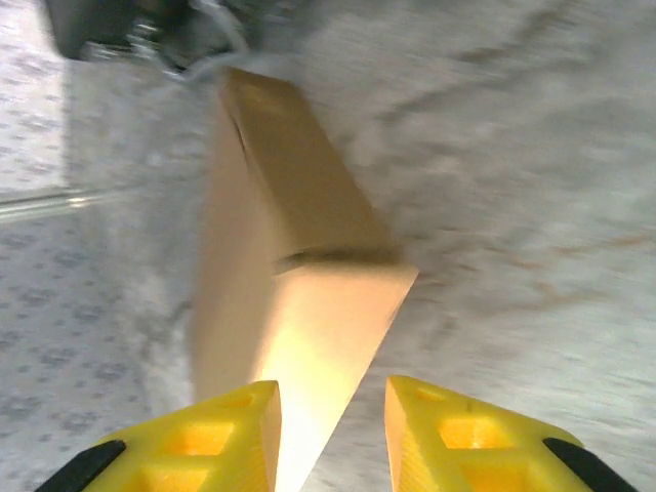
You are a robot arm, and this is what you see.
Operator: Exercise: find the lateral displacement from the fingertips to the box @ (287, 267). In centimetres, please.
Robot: Maybe 1.4 centimetres left.
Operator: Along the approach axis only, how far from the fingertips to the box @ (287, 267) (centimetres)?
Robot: Roughly 3.8 centimetres.
